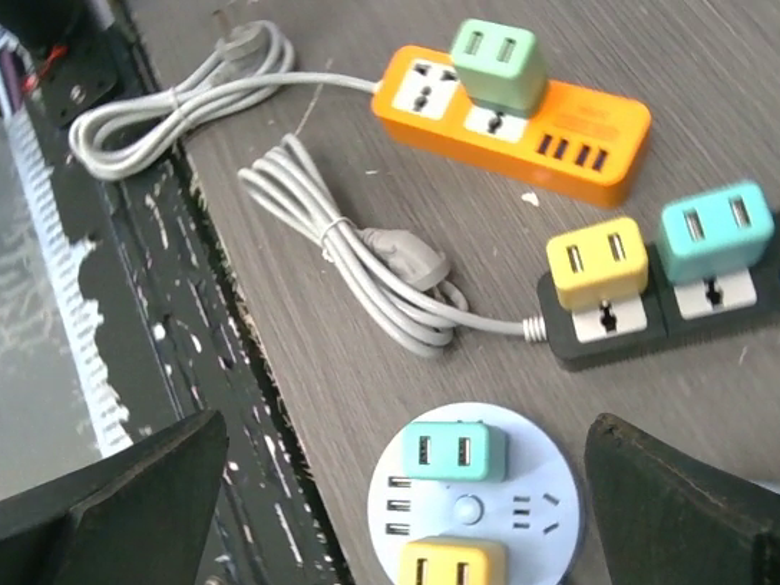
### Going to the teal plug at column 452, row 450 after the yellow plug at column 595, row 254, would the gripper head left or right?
Left.

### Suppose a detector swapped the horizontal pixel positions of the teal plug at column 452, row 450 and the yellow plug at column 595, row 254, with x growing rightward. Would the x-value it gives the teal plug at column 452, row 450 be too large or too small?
Too large.

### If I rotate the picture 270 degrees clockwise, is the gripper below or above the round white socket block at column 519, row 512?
Below.

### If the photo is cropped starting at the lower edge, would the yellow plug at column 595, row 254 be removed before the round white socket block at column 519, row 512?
No.

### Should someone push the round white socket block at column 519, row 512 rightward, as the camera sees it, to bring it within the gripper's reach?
No.

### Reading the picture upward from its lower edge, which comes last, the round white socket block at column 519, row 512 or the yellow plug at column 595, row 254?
The yellow plug.

